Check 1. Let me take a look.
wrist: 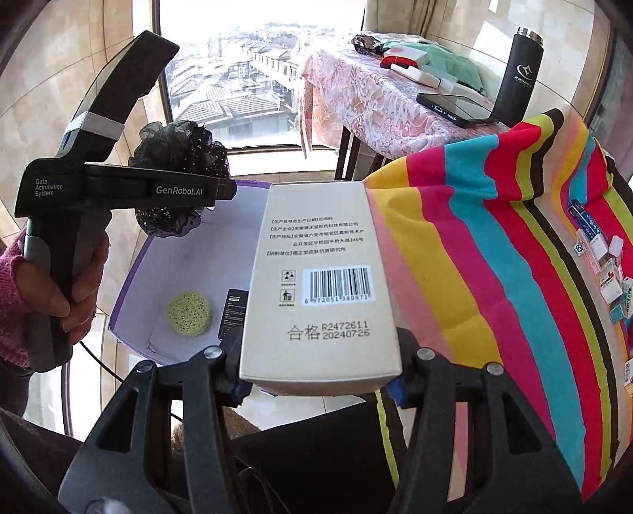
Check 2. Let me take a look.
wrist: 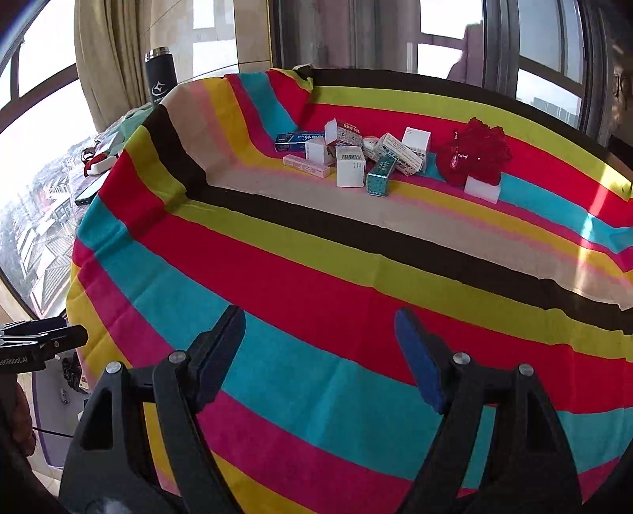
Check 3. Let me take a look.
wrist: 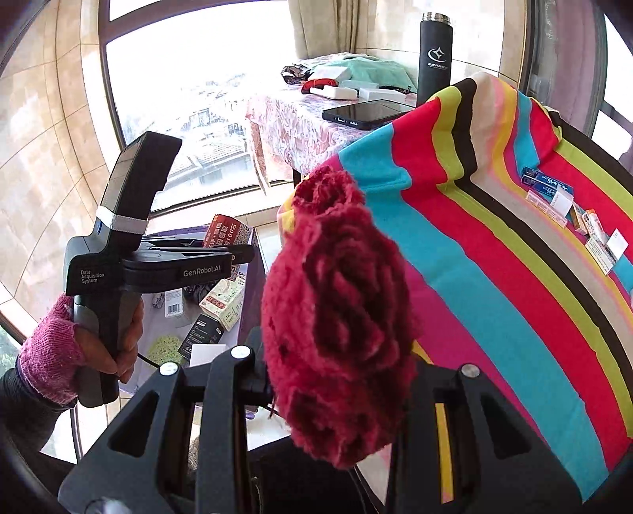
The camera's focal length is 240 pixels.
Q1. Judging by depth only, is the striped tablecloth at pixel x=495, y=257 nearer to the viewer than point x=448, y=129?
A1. yes

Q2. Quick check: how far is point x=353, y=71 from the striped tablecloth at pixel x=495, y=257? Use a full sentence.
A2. Point x=353, y=71 and the striped tablecloth at pixel x=495, y=257 are 56.6 centimetres apart.

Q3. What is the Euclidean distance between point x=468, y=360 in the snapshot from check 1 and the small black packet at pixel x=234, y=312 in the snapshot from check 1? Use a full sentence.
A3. distance from point x=468, y=360 in the snapshot from check 1 to the small black packet at pixel x=234, y=312 in the snapshot from check 1 is roughly 31.5 centimetres

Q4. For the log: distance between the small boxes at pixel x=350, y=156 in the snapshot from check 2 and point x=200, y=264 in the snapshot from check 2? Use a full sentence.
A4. As the crow flies, the small boxes at pixel x=350, y=156 in the snapshot from check 2 to point x=200, y=264 in the snapshot from check 2 is 24.1 centimetres.

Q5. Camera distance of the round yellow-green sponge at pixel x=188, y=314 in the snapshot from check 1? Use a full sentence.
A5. The round yellow-green sponge at pixel x=188, y=314 in the snapshot from check 1 is at a depth of 35.5 centimetres.

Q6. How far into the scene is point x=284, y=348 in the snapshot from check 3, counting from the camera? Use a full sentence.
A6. The distance between the lens and point x=284, y=348 in the snapshot from check 3 is 6.2 centimetres.

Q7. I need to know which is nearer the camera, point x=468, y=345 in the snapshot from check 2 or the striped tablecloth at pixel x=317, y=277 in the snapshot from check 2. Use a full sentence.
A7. Checking point x=468, y=345 in the snapshot from check 2 against the striped tablecloth at pixel x=317, y=277 in the snapshot from check 2, the one with less depth is point x=468, y=345 in the snapshot from check 2.

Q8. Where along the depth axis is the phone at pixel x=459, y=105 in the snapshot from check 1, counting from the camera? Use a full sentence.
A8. The range from the camera to the phone at pixel x=459, y=105 in the snapshot from check 1 is 25.8 centimetres.

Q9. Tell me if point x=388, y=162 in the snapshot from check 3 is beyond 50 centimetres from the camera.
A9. no

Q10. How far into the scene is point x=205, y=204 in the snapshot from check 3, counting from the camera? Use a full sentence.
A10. The estimated depth of point x=205, y=204 in the snapshot from check 3 from the camera is 132.4 centimetres.

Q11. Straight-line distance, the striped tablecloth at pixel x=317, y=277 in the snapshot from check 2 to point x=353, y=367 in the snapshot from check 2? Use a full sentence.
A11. The segment joining the striped tablecloth at pixel x=317, y=277 in the snapshot from check 2 and point x=353, y=367 in the snapshot from check 2 has a length of 9.0 centimetres.

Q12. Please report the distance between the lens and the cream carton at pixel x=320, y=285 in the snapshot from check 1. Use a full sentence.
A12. The cream carton at pixel x=320, y=285 in the snapshot from check 1 lies at roughly 9.0 centimetres from the camera.

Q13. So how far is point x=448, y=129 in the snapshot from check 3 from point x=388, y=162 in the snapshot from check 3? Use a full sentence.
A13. The Euclidean distance from point x=448, y=129 in the snapshot from check 3 to point x=388, y=162 in the snapshot from check 3 measures 10.6 centimetres.

